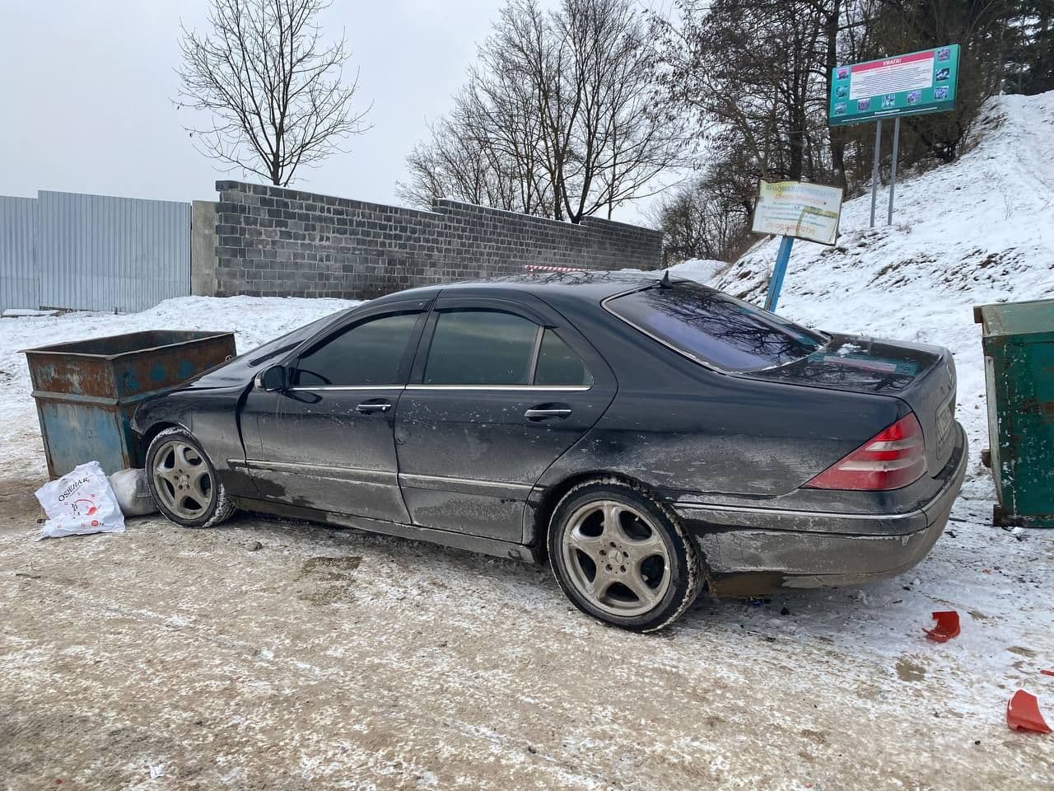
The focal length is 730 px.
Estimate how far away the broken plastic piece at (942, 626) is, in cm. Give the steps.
Endpoints: (924, 631), (960, 631)
Physical span ~ 15.1 cm
Span in pixels = 960 - 924 = 36 px
Distance = focal length * physical span / span in pixels = 730 * 15.1 / 36 = 306.2 cm
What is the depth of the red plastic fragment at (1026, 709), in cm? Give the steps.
Endpoints: (1007, 725), (1049, 725)
Physical span ~ 14.2 cm
Span in pixels = 1049 - 1007 = 42 px
Distance = focal length * physical span / span in pixels = 730 * 14.2 / 42 = 246.8 cm
